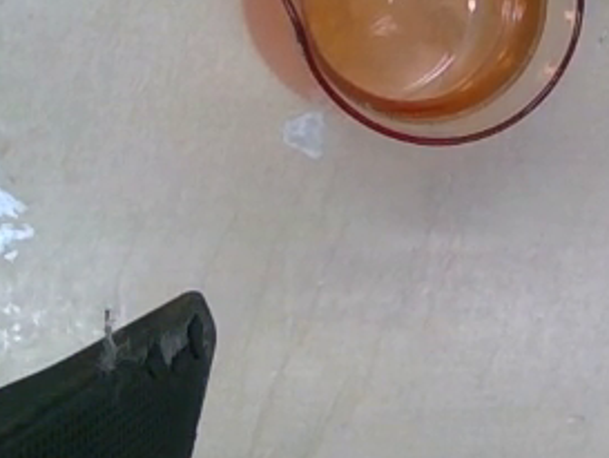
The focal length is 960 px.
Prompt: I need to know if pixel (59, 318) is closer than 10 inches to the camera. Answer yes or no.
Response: no

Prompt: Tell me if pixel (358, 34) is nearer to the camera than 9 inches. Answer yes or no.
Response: no

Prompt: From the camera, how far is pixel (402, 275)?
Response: 14.8 inches

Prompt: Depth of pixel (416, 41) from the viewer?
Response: 13.9 inches

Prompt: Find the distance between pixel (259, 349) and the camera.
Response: 15.0 inches

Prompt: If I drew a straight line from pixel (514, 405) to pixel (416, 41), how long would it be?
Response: 6.1 inches

